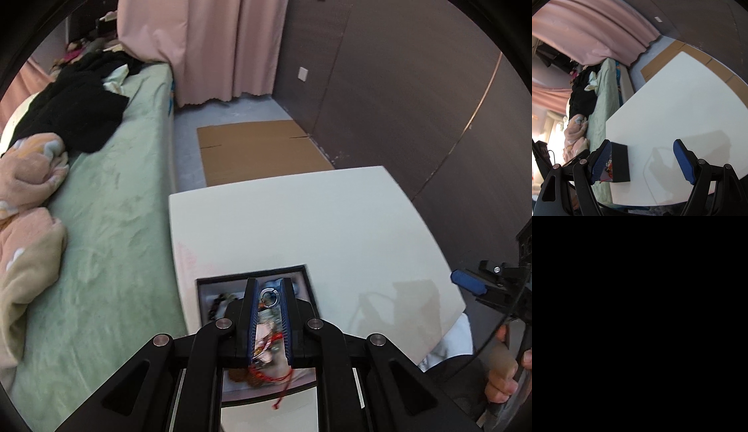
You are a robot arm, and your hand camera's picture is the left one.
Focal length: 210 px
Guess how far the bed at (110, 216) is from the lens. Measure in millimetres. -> From the viewpoint of this photo, the bed at (110, 216) is 247 mm away.
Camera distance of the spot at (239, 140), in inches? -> The spot at (239, 140) has a depth from the camera of 43.4 in.
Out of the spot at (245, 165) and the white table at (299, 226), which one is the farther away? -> Between the spot at (245, 165) and the white table at (299, 226), the one lying at greater depth is the spot at (245, 165).
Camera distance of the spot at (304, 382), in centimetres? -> Relative to the camera, the spot at (304, 382) sits at a depth of 14.2 cm.
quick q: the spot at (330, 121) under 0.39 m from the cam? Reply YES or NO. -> NO
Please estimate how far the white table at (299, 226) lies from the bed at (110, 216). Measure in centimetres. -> Straight-line distance, the white table at (299, 226) to the bed at (110, 216): 29.1 cm.
